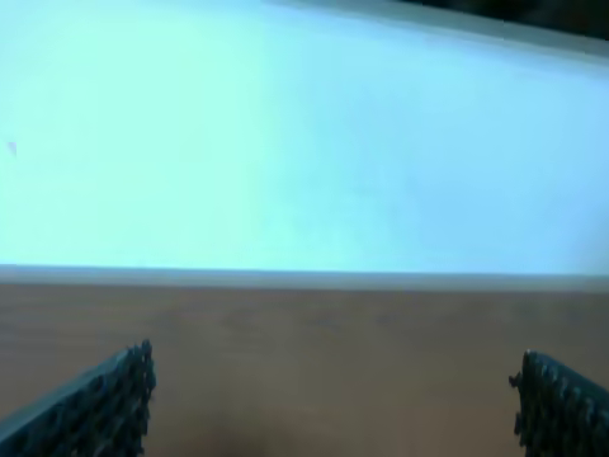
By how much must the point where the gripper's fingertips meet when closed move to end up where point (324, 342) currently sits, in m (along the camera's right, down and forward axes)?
(0.017, 0.109, 0.424)

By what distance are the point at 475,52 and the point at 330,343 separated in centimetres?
41.1

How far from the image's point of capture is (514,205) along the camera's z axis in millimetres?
631

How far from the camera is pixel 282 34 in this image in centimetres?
46.7

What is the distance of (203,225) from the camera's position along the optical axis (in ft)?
1.883

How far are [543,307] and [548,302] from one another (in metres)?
0.022

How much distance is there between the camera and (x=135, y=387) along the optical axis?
0.090 metres

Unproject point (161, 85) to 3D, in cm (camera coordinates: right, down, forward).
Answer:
(-15.9, -16.0, 47.8)

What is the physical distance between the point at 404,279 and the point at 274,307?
0.225m

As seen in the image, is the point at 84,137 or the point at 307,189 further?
the point at 307,189

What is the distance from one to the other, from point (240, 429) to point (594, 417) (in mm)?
394

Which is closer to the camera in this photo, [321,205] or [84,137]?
[84,137]

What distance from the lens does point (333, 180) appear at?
0.567m

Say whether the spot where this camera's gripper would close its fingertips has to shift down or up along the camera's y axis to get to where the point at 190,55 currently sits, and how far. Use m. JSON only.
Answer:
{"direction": "up", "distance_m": 0.225}

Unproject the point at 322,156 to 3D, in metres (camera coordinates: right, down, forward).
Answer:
(0.026, -0.095, 0.548)

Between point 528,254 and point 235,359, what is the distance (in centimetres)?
52.8

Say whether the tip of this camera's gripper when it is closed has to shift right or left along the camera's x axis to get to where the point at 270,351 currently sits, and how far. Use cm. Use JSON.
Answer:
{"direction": "left", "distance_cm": 4.7}

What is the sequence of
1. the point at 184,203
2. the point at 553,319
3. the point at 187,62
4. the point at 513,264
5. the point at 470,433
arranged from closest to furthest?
the point at 470,433
the point at 187,62
the point at 184,203
the point at 553,319
the point at 513,264

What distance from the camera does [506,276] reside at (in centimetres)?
70.8

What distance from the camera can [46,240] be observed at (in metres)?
0.554

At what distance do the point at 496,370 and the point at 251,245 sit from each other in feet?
1.218

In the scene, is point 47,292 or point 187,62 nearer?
point 187,62

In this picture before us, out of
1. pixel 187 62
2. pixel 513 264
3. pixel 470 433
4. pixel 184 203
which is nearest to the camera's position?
pixel 470 433

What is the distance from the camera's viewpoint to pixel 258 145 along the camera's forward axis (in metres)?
0.528

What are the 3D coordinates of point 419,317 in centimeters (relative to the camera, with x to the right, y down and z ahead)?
(16.6, 12.9, 58.1)

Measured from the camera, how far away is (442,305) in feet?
2.019

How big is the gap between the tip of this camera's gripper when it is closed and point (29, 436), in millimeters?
58
